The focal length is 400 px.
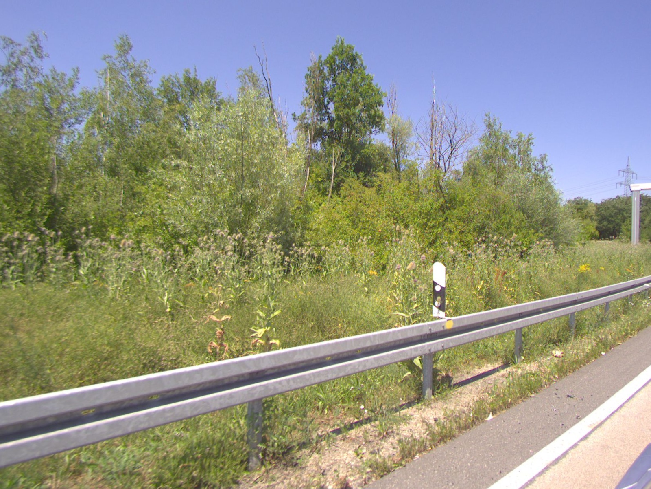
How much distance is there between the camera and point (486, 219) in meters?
23.1

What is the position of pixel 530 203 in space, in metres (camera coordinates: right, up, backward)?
(12.38, 2.39, -23.85)

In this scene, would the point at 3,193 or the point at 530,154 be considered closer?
the point at 3,193

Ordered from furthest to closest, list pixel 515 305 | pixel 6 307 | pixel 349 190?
pixel 349 190 > pixel 515 305 > pixel 6 307

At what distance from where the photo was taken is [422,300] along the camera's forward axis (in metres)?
6.91

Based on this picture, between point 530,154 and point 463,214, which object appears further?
point 530,154

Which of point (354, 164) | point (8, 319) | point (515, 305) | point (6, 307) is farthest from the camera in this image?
point (354, 164)

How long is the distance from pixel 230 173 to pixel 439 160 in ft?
44.8

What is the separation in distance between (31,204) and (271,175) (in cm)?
580

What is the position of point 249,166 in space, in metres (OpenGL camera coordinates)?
(-1.94, 1.93, -10.39)

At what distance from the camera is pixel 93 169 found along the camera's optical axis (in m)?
16.6

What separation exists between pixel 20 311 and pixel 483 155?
114ft

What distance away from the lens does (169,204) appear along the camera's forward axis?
35.8 ft

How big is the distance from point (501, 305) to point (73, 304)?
759cm

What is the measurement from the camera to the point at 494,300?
7871mm

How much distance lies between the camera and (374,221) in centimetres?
1664

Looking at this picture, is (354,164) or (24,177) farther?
(354,164)

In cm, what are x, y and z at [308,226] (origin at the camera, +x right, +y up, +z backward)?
(-53, 55, -1296)

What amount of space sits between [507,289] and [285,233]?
6.53 meters

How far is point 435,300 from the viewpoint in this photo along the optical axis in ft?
23.1

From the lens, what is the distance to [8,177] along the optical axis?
9.58 m

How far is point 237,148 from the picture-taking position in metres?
10.7

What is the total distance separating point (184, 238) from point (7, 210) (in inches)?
146
